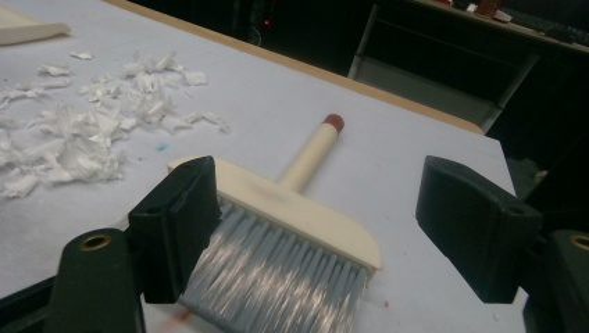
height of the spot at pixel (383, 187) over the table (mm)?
0
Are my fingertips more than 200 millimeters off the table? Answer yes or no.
no
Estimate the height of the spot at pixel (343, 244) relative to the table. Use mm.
22
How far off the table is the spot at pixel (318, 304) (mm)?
15
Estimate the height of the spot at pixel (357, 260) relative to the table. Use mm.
21
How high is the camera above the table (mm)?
172
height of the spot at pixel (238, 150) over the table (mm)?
0
